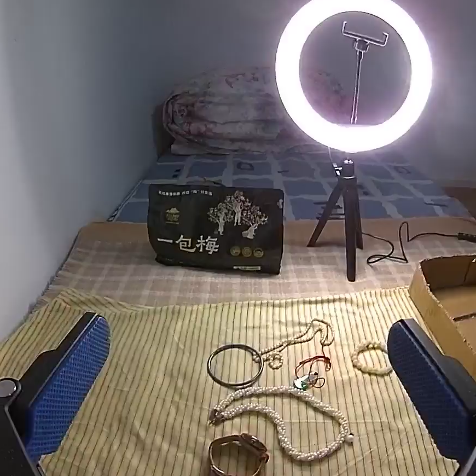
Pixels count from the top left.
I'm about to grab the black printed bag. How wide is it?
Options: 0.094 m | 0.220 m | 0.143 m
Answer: 0.143 m
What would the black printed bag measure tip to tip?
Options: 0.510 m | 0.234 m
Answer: 0.234 m
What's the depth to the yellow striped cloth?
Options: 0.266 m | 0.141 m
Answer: 0.266 m
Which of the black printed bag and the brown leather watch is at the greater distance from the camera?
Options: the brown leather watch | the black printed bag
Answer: the black printed bag
